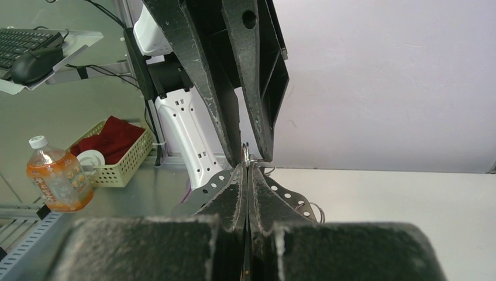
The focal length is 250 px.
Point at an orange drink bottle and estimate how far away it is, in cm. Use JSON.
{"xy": [58, 178], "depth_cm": 57.0}
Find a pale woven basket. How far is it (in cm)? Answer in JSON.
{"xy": [126, 158], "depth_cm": 70.3}
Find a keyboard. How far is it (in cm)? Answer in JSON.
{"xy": [23, 41], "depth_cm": 54.7}
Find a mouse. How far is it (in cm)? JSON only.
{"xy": [32, 64], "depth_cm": 43.8}
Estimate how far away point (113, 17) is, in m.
0.608
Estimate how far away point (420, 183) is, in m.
0.667
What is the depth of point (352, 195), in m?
0.644
